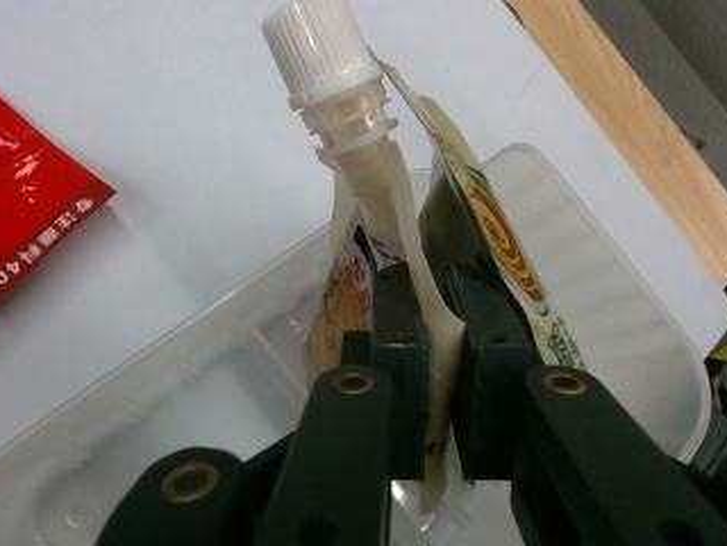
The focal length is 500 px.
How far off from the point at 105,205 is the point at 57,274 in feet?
0.116

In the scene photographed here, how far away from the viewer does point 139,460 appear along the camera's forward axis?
203mm

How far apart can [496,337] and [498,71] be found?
0.892 ft

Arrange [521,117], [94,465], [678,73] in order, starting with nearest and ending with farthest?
[94,465] → [521,117] → [678,73]

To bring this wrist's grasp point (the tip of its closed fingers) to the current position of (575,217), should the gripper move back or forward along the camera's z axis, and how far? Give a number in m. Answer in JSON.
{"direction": "forward", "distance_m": 0.073}

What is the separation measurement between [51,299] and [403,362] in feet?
0.624

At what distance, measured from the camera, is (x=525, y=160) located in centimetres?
18.4

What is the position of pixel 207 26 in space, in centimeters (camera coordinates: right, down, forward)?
(-8.1, -12.9, 26.0)

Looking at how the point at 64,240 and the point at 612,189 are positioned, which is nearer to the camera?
the point at 64,240

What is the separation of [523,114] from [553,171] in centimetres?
13.7

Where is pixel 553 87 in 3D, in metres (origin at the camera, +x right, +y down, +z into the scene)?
(0.123, -0.120, 0.314)

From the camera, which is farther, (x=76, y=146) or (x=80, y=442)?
(x=76, y=146)

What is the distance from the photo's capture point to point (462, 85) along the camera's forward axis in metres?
0.294

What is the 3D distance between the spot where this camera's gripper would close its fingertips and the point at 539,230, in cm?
10.4

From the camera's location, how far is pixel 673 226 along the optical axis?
31.4 centimetres

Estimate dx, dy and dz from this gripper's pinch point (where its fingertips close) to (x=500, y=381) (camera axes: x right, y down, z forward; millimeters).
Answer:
(7, 10, -37)

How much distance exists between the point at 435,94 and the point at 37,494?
26.9 cm

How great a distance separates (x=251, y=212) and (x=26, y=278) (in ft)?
0.316

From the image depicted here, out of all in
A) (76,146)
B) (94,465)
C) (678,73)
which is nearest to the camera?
(94,465)

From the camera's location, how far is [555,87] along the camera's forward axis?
31.4 centimetres

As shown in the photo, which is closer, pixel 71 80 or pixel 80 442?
pixel 80 442

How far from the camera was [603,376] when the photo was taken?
0.206 m

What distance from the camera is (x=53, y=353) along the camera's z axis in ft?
0.672

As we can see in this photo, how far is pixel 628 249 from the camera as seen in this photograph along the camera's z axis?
0.300m

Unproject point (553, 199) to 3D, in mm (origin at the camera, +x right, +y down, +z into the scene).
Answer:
(73, -28, 186)

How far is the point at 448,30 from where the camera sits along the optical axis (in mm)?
302

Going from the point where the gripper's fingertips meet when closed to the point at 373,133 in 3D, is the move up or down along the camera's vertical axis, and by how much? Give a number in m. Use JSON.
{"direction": "up", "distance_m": 0.032}
